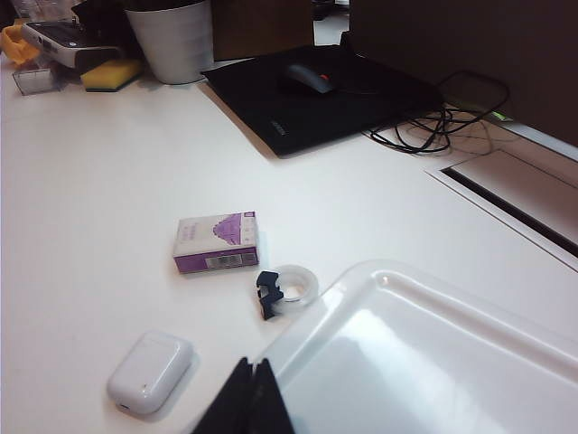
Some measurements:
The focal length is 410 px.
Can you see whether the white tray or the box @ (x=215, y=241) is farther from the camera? The box
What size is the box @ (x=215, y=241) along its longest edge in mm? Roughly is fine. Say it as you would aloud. Seventy-three millimetres
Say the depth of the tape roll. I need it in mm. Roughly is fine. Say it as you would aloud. Three hundred forty-five millimetres
